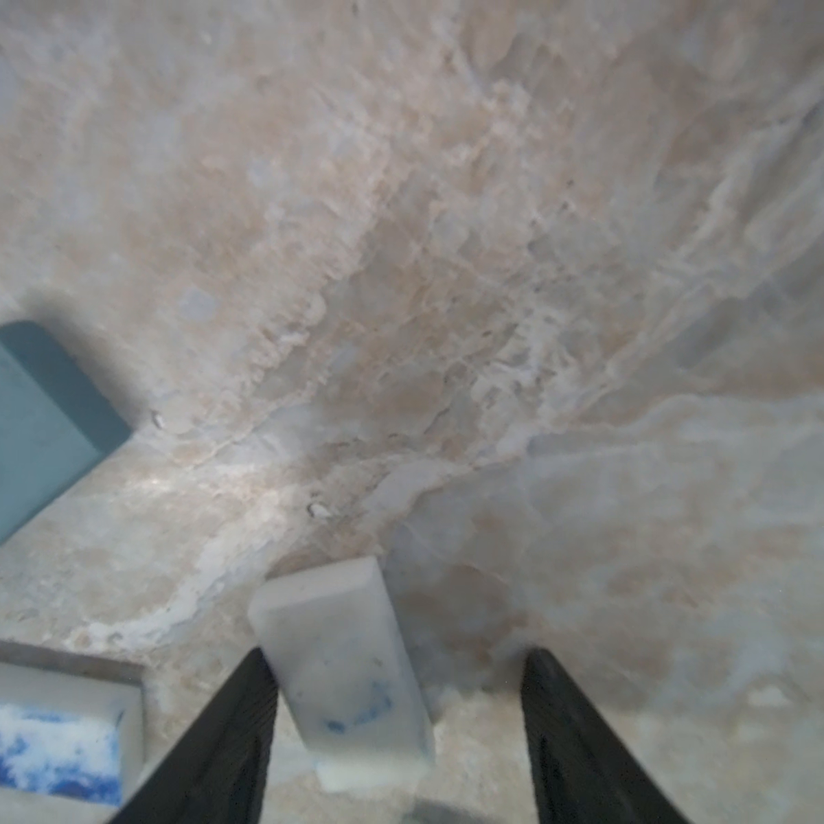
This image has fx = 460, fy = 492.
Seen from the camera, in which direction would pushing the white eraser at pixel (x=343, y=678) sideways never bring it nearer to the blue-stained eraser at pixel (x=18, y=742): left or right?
right
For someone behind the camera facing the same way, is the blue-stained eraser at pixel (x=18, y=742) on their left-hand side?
yes
